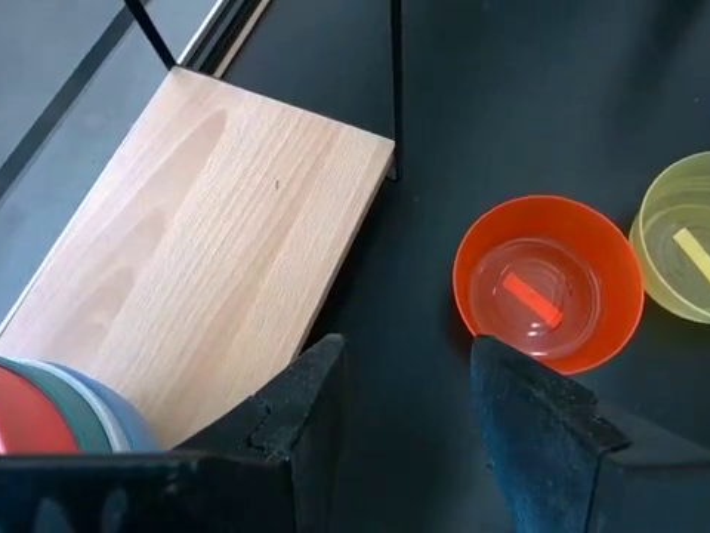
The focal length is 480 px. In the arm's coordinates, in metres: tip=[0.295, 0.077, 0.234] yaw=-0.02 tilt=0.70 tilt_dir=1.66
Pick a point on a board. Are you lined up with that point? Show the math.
Board: pixel (216, 222)
Where the gripper would land if lowered straight down: (415, 414)
Error right in the image ≈ -0.135 m
Error up in the image ≈ 0.128 m
Image right, in the arm's axes = (cos(yaw), sin(yaw)) = (cos(-0.02), sin(-0.02)) = (1.000, -0.020)
Image up, in the arm's axes = (-sin(yaw), cos(yaw)) = (0.020, 1.000)
Move = error right × image right + error up × image up = -0.135 × (1.000, -0.020) + 0.128 × (0.020, 1.000) = (-0.132, 0.131) m
Target = tip + move = (0.295, 0.077) + (-0.132, 0.131) = (0.163, 0.208) m
Distance to move = √((-0.132)² + 0.131²) = 0.186 m
Lined up (within 0.02 m)? 0.186 ≥ 0.02, so no
